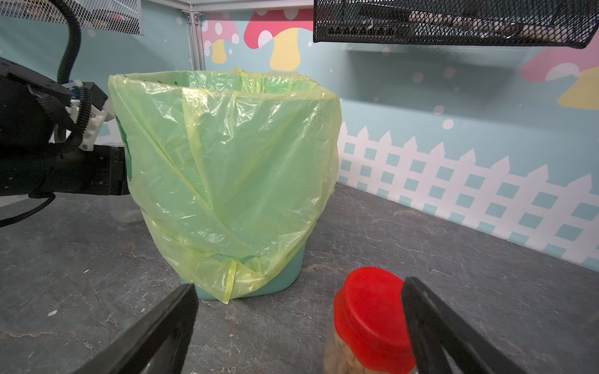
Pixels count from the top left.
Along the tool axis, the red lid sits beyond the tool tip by 41 millimetres.
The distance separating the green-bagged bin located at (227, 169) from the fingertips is 116 millimetres.
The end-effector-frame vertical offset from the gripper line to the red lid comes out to 69 millimetres down.
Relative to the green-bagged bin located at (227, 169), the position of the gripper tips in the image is lower.
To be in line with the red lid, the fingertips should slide 58 millimetres to the right.
